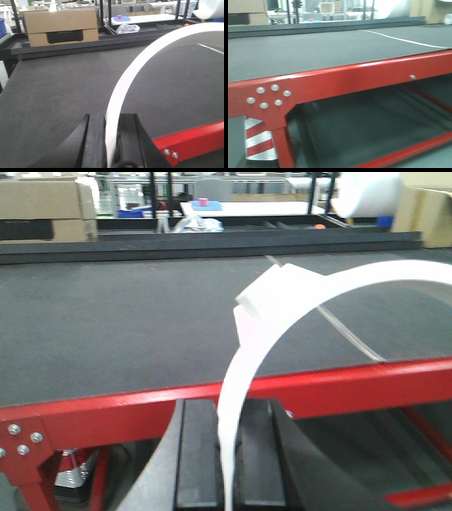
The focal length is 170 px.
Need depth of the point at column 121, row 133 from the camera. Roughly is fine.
100 mm
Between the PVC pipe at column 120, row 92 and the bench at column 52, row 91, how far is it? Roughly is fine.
701 mm
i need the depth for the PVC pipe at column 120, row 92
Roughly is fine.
153 mm
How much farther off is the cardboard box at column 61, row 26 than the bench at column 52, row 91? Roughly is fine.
338 mm
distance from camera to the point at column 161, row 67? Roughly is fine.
977 mm
